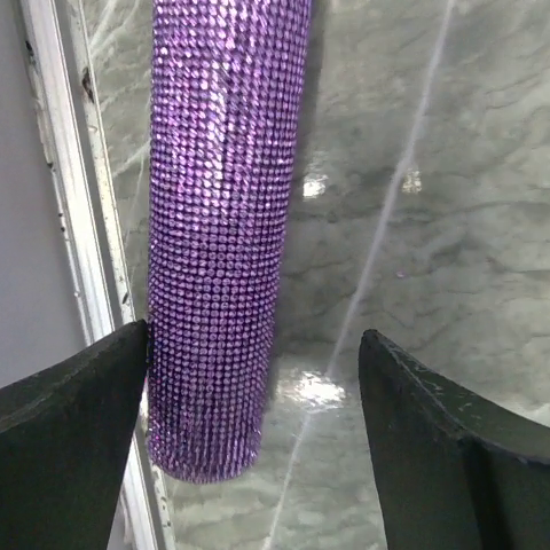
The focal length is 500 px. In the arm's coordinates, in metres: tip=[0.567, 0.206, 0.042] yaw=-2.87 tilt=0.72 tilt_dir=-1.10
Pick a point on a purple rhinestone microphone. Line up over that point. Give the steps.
Purple rhinestone microphone: at (229, 42)
Spot straight below the gripper: (253, 336)
Offset right in the image ≈ -0.001 m
Offset up in the image ≈ 0.077 m
Image right, in the arm's axes = (cos(yaw), sin(yaw)) = (cos(-2.87), sin(-2.87)) = (-0.963, -0.268)
Image up, in the arm's axes = (-sin(yaw), cos(yaw)) = (0.268, -0.963)
Move = offset right × image right + offset up × image up = -0.001 × (-0.963, -0.268) + 0.077 × (0.268, -0.963) = (0.022, -0.074) m
New position = tip + move = (0.567, 0.206) + (0.022, -0.074) = (0.589, 0.132) m
Length of the move = √(0.022² + (-0.074)²) = 0.077 m
Lined up before moving (within 0.02 m)? 0.077 ≥ 0.02, so no
